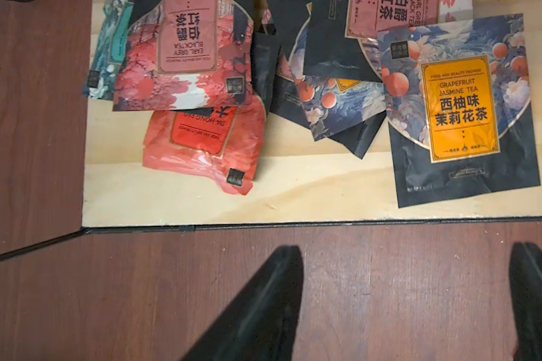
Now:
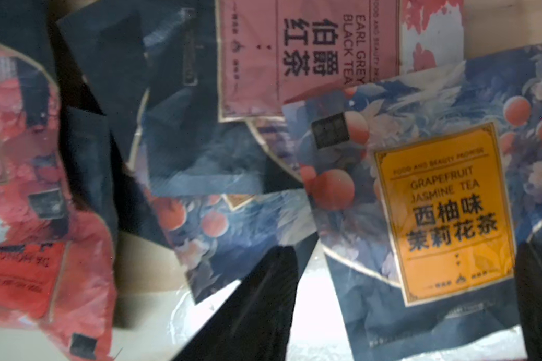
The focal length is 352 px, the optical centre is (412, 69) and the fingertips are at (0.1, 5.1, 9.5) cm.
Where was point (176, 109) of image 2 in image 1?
[322, 29]
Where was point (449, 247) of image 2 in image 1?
[458, 125]
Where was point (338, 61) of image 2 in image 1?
[406, 15]
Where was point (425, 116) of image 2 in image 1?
[450, 47]
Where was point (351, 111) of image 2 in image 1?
[411, 40]
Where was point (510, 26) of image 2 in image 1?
[498, 10]
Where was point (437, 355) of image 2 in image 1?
[448, 206]
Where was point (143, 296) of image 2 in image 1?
[269, 158]
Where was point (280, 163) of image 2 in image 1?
[371, 65]
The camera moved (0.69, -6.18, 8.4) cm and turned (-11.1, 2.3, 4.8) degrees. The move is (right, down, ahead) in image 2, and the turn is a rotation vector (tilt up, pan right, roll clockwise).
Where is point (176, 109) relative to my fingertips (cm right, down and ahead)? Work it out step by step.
Same point in image 1: (322, 29)
Lens distortion: small
With the camera's turn undone = (322, 29) rotated by (11.1, -2.3, -4.8) degrees = (297, -35)
Parallax in y = -35 - 109 = -144 px
Pixels from centre = -35 - 69 = -104 px
Depth = (focal length × move down - pixels from centre × move ahead) / parallax = (352 × (-6.18) - (-104) × 8.4) / (-144) = (-2175.36 - (-873.6)) / (-144) = -1301.76 / (-144) = 9.0 cm
Right of the camera = (x - centre x) × depth / focal length = (176 - 412) × 9.0 / 352 = -6.0 cm
Down from the camera = (y - centre y) × depth / focal length = (109 - 69) × 9.0 / 352 = 1.0 cm
Offset = (right, down, depth) - fingertips = (-6.0, 1.0, 9.0) - (0.1, 5.1, 9.5) = (-6.1, -4.1, -0.5) cm
If I closed now, would that point be between the fingertips? no
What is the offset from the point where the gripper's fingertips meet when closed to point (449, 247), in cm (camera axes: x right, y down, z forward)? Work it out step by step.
Same point in image 1: (458, 125)
Lens distortion: small
With the camera's turn undone = (458, 125) rotated by (11.1, -2.3, -4.8) degrees = (445, 53)
Parallax in y = 53 - 247 = -194 px
Pixels from centre = 53 - 69 = -16 px
Depth = (focal length × move down - pixels from centre × move ahead) / parallax = (352 × (-6.18) - (-16) × 8.4) / (-194) = (-2175.36 - (-134.4)) / (-194) = -2040.96 / (-194) = 10.5 cm
Right of the camera ≈ 1.1 cm
Down from the camera ≈ 5.0 cm
Offset = (right, down, depth) - fingertips = (1.1, 5.0, 10.5) - (0.1, 5.1, 9.5) = (1.0, -0.1, 1.0) cm
If I closed now, would that point be between the fingertips? maybe
